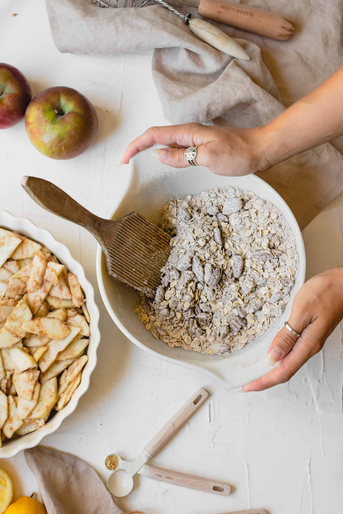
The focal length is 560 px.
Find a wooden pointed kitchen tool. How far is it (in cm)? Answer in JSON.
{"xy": [113, 237], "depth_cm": 54.8}
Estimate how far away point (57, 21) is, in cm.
63.5
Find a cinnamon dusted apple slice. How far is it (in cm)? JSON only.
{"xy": [56, 349], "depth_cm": 58.5}
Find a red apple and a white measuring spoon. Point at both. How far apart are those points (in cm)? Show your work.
Red apple: at (61, 123), depth: about 60.3 cm
White measuring spoon: at (179, 478), depth: about 61.0 cm
Gap across the image: about 40.5 cm
Depth gap = 61.0 - 60.3 = 0.7 cm
Distance = sqrt(gap across the image^2 + depth gap^2) = sqrt(40.5^2 + 0.7^2) = 40.5 cm
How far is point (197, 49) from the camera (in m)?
0.62
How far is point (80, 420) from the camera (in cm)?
62.5
